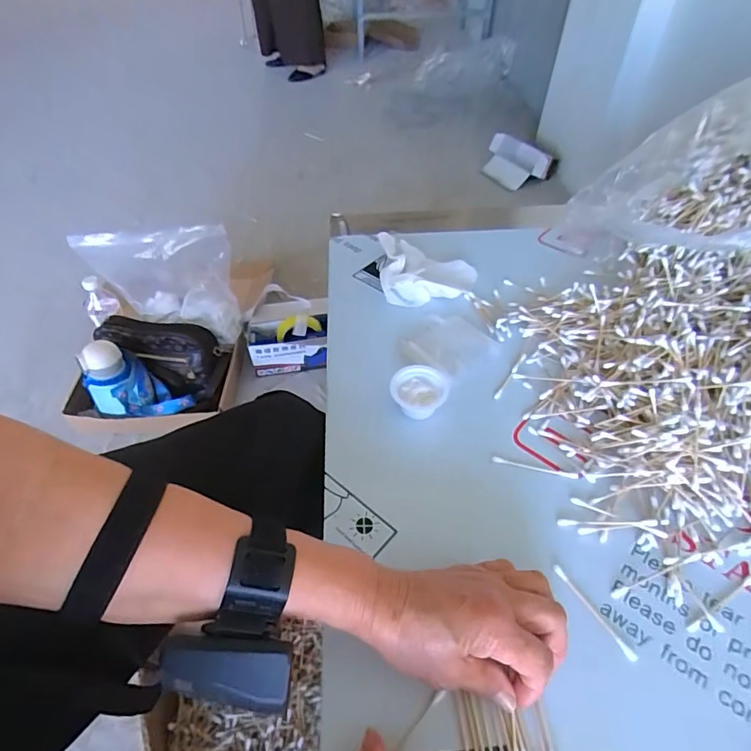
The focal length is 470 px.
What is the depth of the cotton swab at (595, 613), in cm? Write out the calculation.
Endpoints: (554, 564), (636, 661)
True span ≈ 9.3 cm
Span in pixels = √((636 - 554)² + (661 - 564)²) = 127 px
Depth = focal length · true span / span in pixels = 470 · 9.3 / 127 = 34.4 cm
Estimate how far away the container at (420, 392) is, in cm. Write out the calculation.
Endpoints: (389, 388), (450, 388)
True span ≈ 6.0 cm
Span in pixels = 450 - 389 = 61 px
Depth = focal length · true span / span in pixels = 470 · 6.0 / 61 = 46.2 cm
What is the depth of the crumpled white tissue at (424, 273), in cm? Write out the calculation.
Endpoints: (376, 236), (476, 273)
True span ≈ 13.5 cm
Span in pixels = √((476 - 376)² + (273 - 236)²) = 107 px
Depth = focal length · true span / span in pixels = 470 · 13.5 / 107 = 59.3 cm
